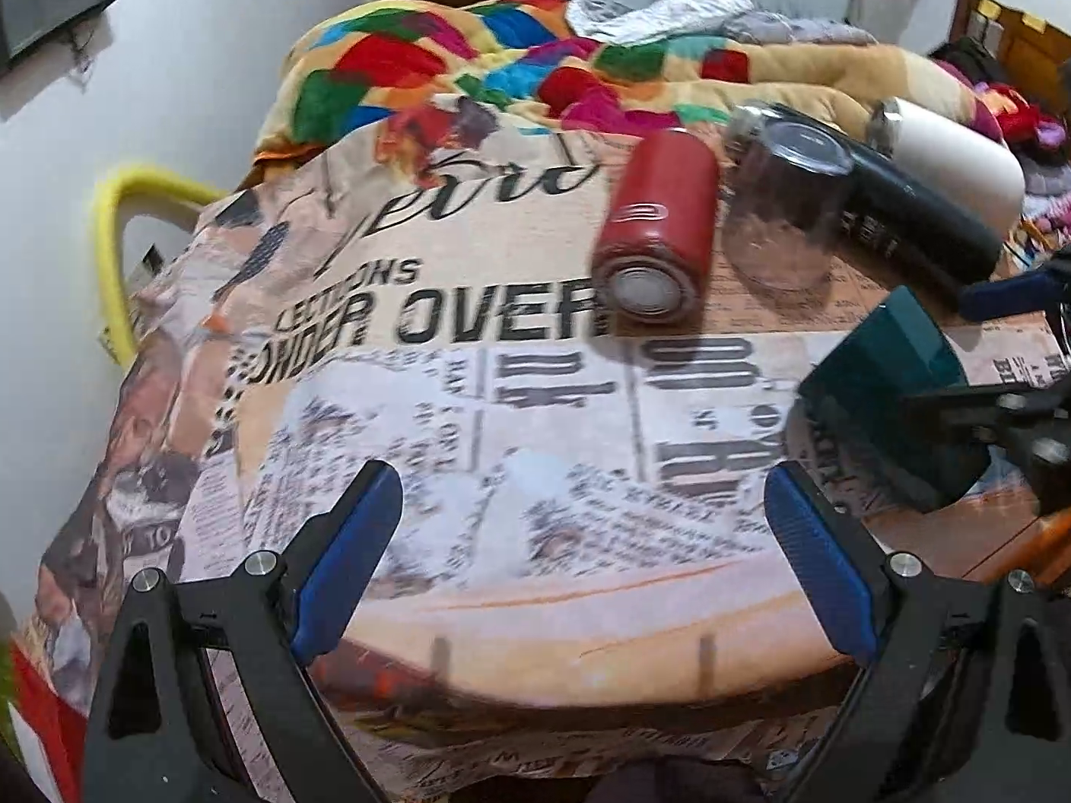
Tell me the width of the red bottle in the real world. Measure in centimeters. 5.3 centimetres
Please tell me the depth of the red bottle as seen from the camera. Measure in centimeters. 20.5 centimetres
